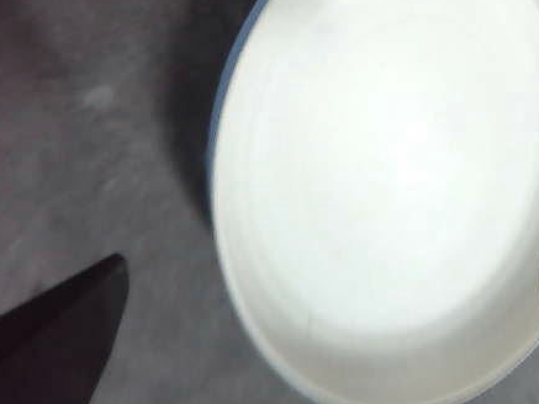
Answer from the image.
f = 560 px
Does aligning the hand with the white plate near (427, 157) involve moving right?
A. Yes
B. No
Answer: A
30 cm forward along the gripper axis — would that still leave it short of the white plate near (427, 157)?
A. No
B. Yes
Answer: A
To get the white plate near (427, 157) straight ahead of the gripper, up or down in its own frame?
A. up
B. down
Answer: B
